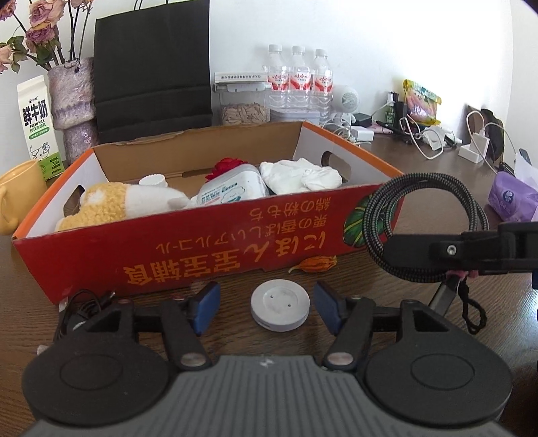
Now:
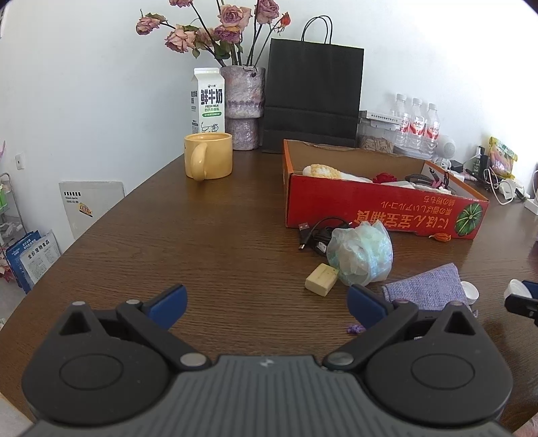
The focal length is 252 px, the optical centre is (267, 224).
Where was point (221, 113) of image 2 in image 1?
[49, 128]
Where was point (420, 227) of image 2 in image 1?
[269, 260]
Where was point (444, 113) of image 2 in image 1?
[338, 59]
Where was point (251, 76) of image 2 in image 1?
[75, 72]
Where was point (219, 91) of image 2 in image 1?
[42, 103]
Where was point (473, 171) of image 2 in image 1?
[386, 123]
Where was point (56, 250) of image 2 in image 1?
out of view
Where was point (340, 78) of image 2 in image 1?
[181, 41]
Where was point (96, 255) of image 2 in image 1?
out of view
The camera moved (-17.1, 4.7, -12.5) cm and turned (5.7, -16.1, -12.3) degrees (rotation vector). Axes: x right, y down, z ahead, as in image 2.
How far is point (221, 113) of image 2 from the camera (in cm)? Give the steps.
Same point in image 1: (49, 128)
Lens distortion: too large to triangulate
Estimated depth: about 59.7 cm
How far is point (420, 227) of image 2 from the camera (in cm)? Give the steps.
Same point in image 1: (269, 260)
Lens distortion: too large to triangulate
Estimated depth: about 30.6 cm
